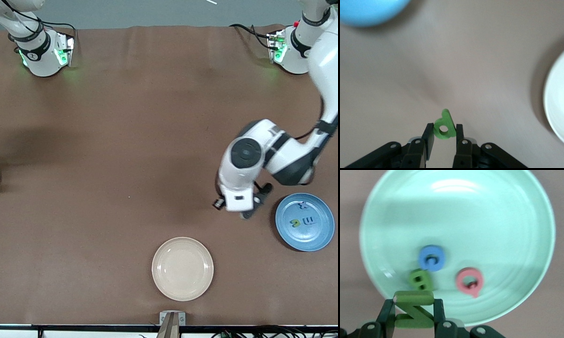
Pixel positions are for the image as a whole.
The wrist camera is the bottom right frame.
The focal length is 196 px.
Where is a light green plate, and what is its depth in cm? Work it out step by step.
Position in the image: (465, 202)
Edges: (367, 198), (550, 261)
Size in the image = √((550 − 367)² + (261 − 198)²) = 194 px
Physical size ≈ 20.0 cm
Depth = focal length × physical size ÷ size in the image = 196 × 20.0 ÷ 194 = 20.2 cm
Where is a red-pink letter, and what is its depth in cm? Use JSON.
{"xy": [469, 281], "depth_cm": 23.2}
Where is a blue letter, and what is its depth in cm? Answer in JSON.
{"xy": [431, 258], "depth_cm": 22.2}
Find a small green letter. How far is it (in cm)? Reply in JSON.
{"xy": [419, 278], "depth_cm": 23.5}
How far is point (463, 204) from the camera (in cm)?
21.2
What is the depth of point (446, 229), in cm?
22.0
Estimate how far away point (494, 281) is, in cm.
23.0
